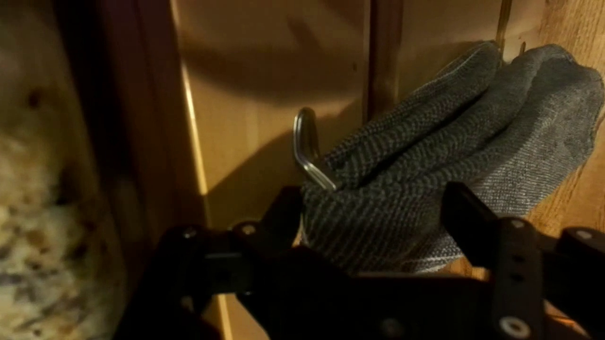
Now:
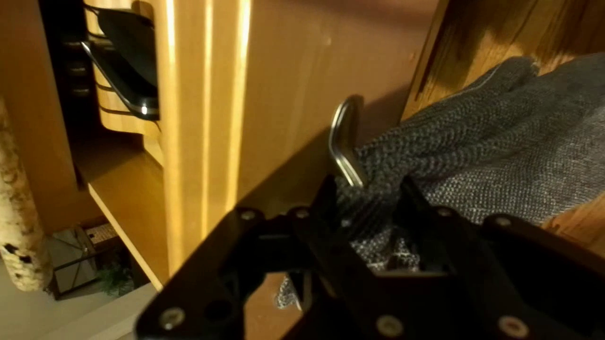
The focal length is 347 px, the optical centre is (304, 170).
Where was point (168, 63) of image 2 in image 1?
moved
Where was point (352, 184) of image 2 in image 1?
moved
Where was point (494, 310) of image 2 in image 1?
on the gripper
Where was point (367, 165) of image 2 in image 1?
moved
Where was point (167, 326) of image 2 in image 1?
on the gripper
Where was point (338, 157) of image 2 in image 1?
moved
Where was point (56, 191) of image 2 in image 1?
out of view
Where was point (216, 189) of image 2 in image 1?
moved
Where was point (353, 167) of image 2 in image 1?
moved
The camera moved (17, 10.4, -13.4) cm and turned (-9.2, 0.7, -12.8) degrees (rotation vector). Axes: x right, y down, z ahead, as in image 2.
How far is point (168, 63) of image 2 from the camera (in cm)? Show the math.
Match in image 1: it moved, so can't triangulate
Estimated depth: about 11.4 cm
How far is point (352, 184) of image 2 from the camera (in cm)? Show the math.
Match in image 1: it moved, so can't triangulate
Estimated depth: about 15.5 cm
